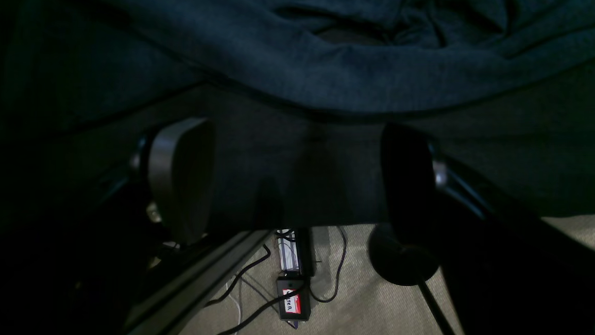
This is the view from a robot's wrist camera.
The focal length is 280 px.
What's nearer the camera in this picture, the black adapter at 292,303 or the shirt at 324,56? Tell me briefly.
Should be the shirt.
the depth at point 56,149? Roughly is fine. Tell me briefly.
Looks like 22 cm.
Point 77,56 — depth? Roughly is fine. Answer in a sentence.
I'd say 21 cm.
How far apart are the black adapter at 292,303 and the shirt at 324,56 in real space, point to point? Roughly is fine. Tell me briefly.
84 cm or so.
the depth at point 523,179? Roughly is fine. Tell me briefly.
Close to 17 cm.
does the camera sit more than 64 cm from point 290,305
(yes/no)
yes
